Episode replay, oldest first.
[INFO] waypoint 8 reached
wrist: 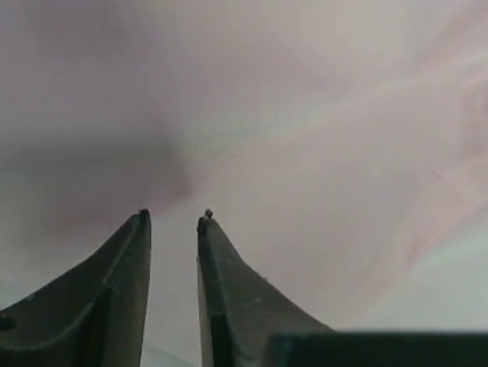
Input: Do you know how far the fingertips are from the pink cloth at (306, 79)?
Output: 2.2 in.
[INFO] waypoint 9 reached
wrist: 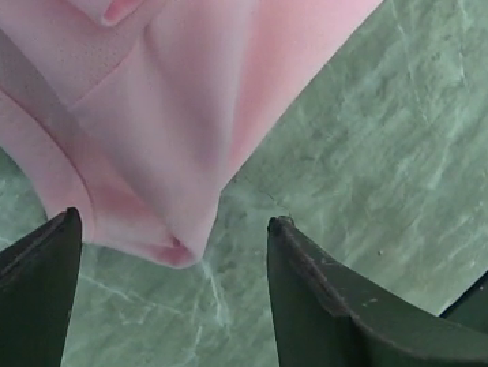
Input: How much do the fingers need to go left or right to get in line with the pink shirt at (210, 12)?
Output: Right 0.4 in.
